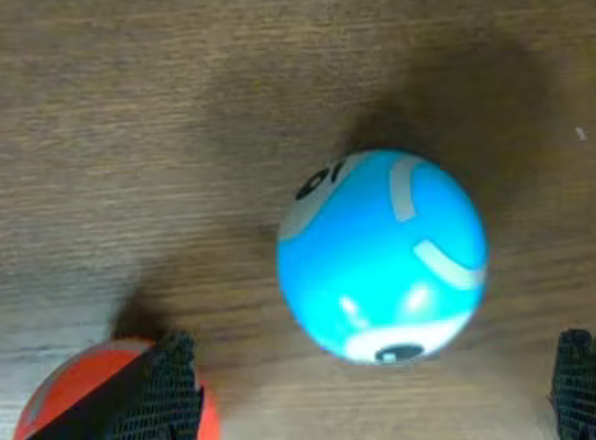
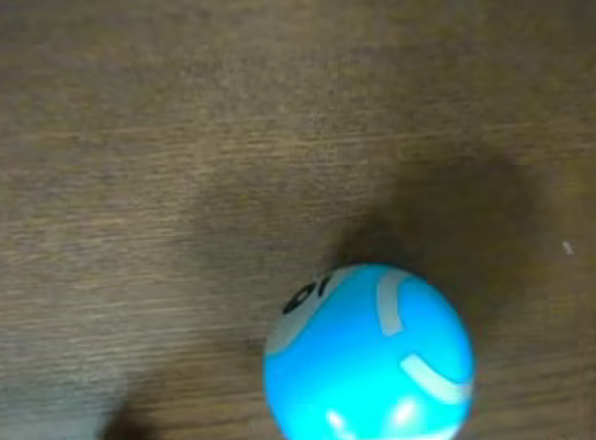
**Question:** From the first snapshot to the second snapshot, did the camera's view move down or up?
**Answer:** Up.

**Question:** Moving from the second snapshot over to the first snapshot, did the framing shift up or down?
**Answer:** Down.

